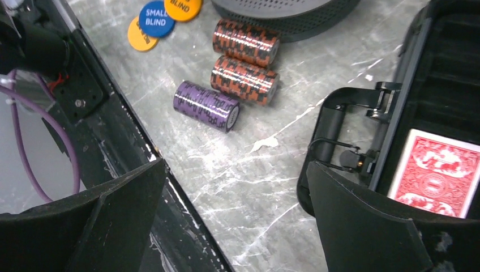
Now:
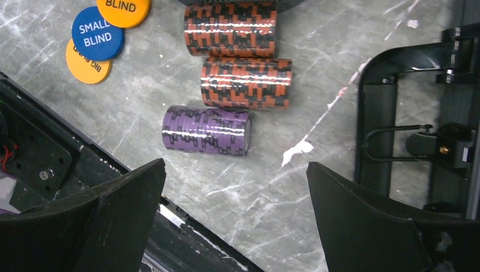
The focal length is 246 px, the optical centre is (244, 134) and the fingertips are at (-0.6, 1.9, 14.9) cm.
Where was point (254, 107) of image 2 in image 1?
[243, 97]
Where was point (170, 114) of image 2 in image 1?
[185, 84]
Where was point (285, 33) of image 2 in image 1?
[282, 57]
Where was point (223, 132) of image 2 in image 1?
[215, 107]
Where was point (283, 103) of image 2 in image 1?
[262, 100]
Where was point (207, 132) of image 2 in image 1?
[204, 103]
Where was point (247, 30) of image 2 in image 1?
[254, 44]
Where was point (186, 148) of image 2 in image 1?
[187, 110]
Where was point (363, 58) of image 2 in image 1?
[330, 90]
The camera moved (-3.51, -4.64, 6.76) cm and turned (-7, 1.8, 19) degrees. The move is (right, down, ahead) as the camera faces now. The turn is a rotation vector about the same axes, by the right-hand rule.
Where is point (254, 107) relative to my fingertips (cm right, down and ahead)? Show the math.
In image 1: (243, 97)
Lens distortion: small
With the camera's turn undone = (243, 97) rotated by (7, -1.8, -19) degrees = (218, 70)
Parallax in y = 70 - 107 = -37 px
Pixels from centre = 70 - 134 = -64 px
Depth = (focal length × move down - pixels from centre × move ahead) / parallax = (246 × (-4.64) - (-64) × 6.76) / (-37) = (-1141.44 - (-432.64)) / (-37) = -708.8 / (-37) = 19.2 cm
Right of the camera = (x - centre x) × depth / focal length = (254 - 244) × 19.2 / 246 = 0.8 cm
Down from the camera = (y - centre y) × depth / focal length = (107 - 134) × 19.2 / 246 = -2.1 cm
From the fingertips = (right, down, depth) - fingertips = (0.8, -2.1, 19.2) - (-0.6, 1.9, 14.9) = (1.4, -4.0, 4.3) cm
Is that point where the fingertips would close? no
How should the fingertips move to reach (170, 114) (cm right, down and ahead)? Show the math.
In image 1: (185, 84)
Lens distortion: small
With the camera's turn undone = (185, 84) rotated by (7, -1.8, -19) degrees = (156, 76)
Parallax in y = 76 - 114 = -38 px
Pixels from centre = 76 - 134 = -58 px
Depth = (focal length × move down - pixels from centre × move ahead) / parallax = (246 × (-4.64) - (-58) × 6.76) / (-38) = (-1141.44 - (-392.08)) / (-38) = -749.36 / (-38) = 19.7 cm
Right of the camera = (x - centre x) × depth / focal length = (170 - 244) × 19.7 / 246 = -5.9 cm
Down from the camera = (y - centre y) × depth / focal length = (114 - 134) × 19.7 / 246 = -1.6 cm
From the fingertips = (right, down, depth) - fingertips = (-5.9, -1.6, 19.7) - (-0.6, 1.9, 14.9) = (-5.3, -3.5, 4.8) cm
Is that point where the fingertips would close? no
